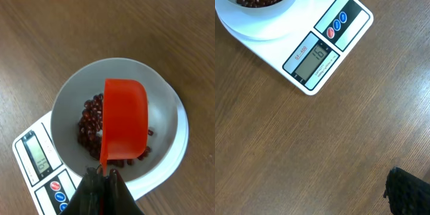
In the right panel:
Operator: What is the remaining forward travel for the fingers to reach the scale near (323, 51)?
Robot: About 21.7 centimetres
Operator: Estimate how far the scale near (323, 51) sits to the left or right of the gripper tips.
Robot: Right by 3.5 centimetres
